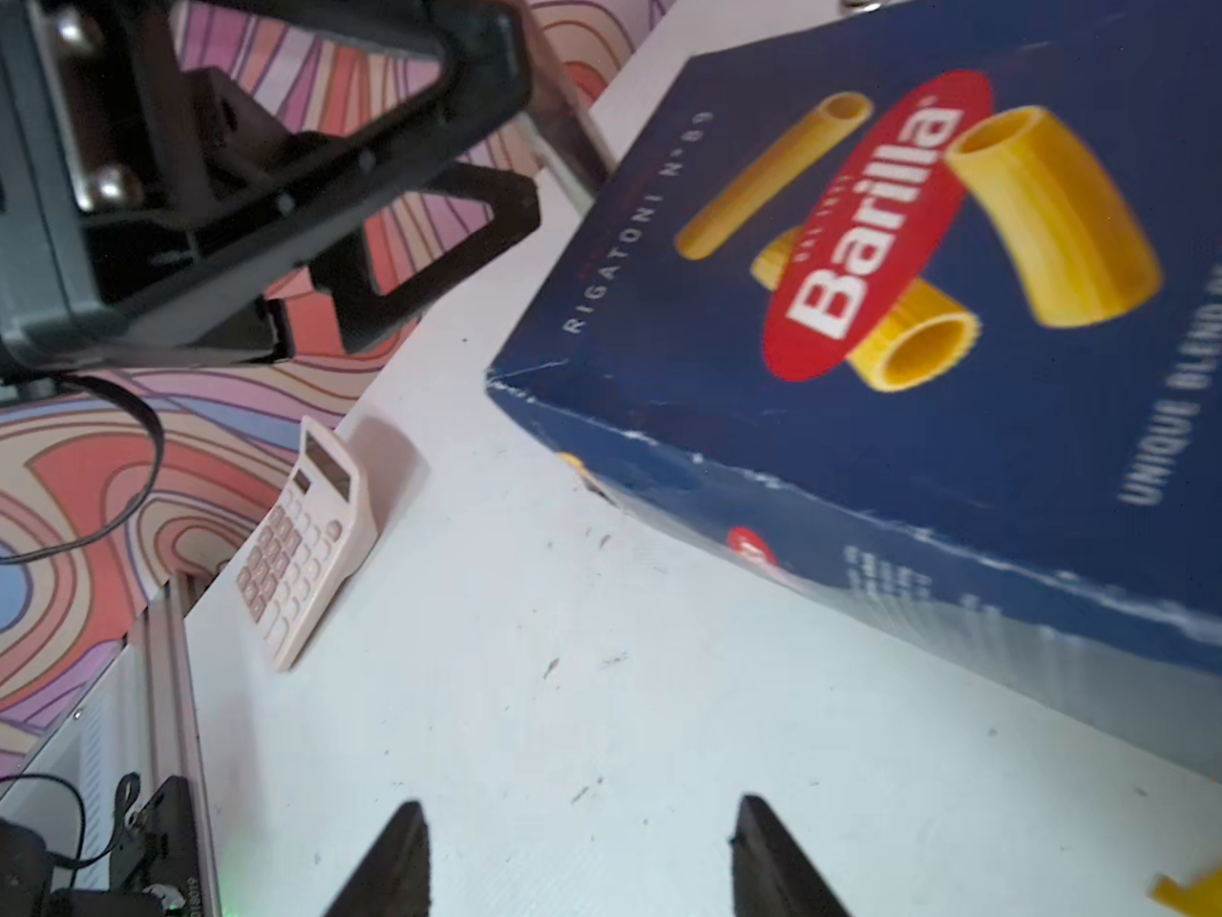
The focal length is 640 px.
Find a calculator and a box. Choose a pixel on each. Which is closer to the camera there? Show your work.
Calculator: at (315, 534), depth ~ 44.3 cm
Box: at (1098, 407), depth ~ 10.5 cm
Depths: 10.5 < 44.3
Closer to the camera: box
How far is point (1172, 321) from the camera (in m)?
0.104
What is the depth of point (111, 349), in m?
0.103
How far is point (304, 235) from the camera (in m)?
0.108
